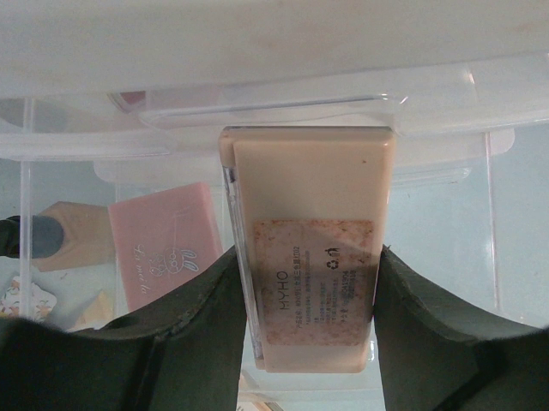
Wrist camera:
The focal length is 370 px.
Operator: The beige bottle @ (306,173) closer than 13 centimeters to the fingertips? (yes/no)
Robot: Yes.
